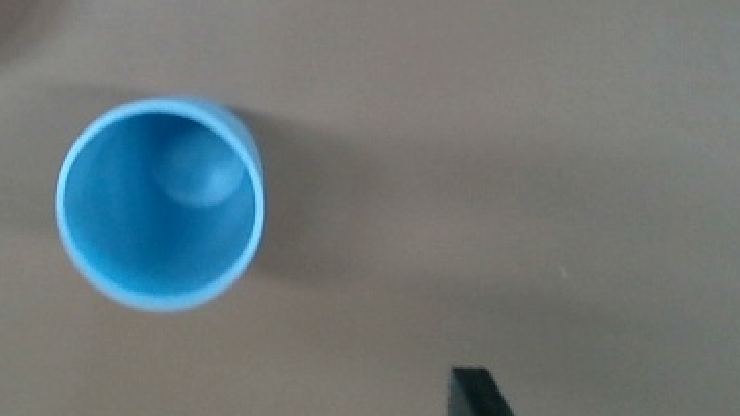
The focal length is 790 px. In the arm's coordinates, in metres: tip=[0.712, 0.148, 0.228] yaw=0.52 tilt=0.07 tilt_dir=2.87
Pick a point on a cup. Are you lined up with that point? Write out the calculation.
Cup: at (160, 202)
Where the gripper would land: (262, 231)
Gap right in the image ≈ -0.056 m
Gap up in the image ≈ -0.007 m (measured in the arm's xy plane; from this camera angle, the point appears above the landing spot)
Image right, in the arm's axes = (cos(yaw), sin(yaw)) = (cos(0.52), sin(0.52)) = (0.868, 0.497)
Image up, in the arm's axes = (-sin(yaw), cos(yaw)) = (-0.497, 0.868)
Move = gap right * image right + gap up * image up = -0.056 * (0.868, 0.497) + (-0.007) * (-0.497, 0.868) = (-0.045, -0.034) m
Goal = tip + move = (0.712, 0.148) + (-0.045, -0.034) = (0.667, 0.114) m
Length of the move = sqrt((-0.045)^2 + (-0.034)^2) = 0.056 m
Lined up (within 0.02 m)? 0.056 >= 0.02, so no
